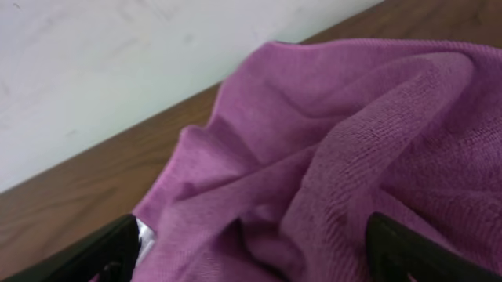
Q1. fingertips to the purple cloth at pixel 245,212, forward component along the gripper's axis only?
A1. 0.042 m more.

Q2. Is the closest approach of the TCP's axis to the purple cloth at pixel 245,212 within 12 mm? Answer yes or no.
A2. no

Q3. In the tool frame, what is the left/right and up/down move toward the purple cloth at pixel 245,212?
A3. Move 0.002 m to the left and 0.027 m down.

